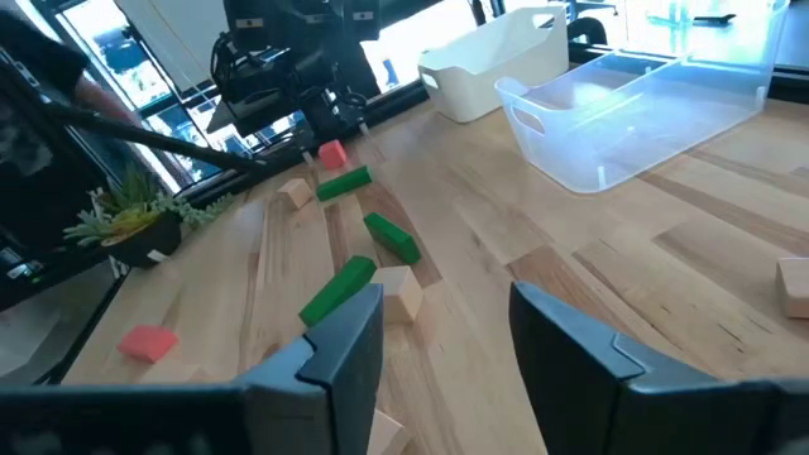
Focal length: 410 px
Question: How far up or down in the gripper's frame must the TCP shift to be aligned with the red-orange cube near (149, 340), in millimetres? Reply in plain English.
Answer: Move the gripper 188 millimeters down.

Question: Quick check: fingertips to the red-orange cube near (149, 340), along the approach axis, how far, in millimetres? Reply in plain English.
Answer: About 241 millimeters, forward only.

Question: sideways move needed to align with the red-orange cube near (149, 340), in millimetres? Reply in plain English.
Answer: From here, 271 millimeters to the left.

